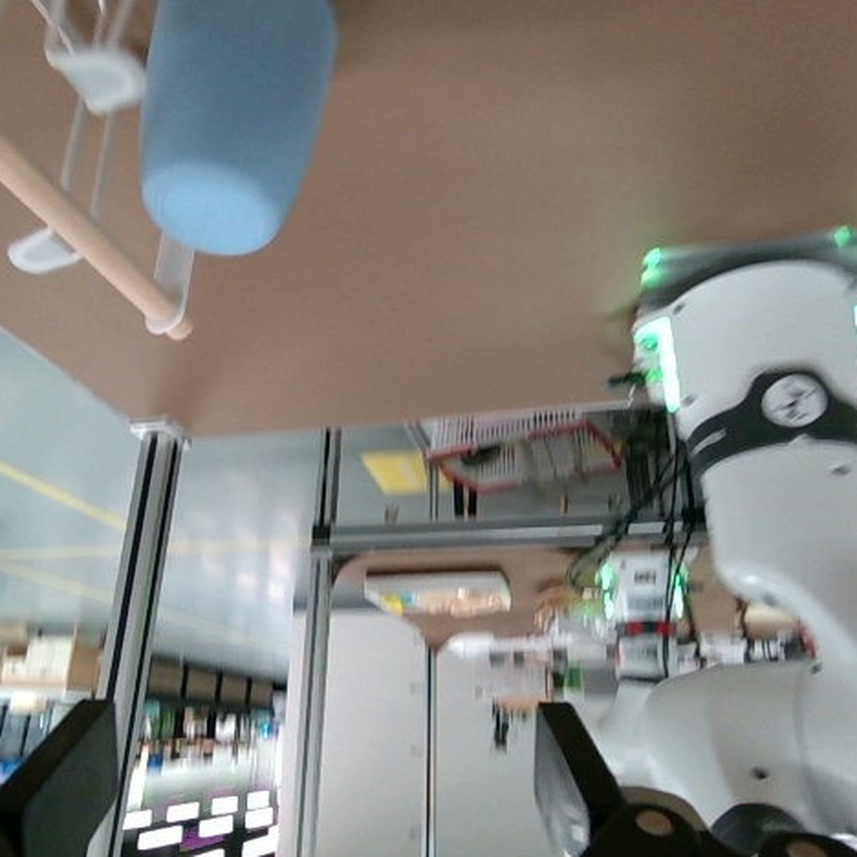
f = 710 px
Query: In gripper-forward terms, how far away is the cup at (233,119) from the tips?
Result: The cup at (233,119) is 11.0cm ahead.
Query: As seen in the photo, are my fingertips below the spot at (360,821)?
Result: No.
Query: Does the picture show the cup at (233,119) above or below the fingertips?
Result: The cup at (233,119) appears above the fingertips in the picture.
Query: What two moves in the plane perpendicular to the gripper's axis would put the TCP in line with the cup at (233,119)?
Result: Aligning the claw with the cup at (233,119) in the gripper's own frame takes 4.2cm to the left and 17.3cm up.
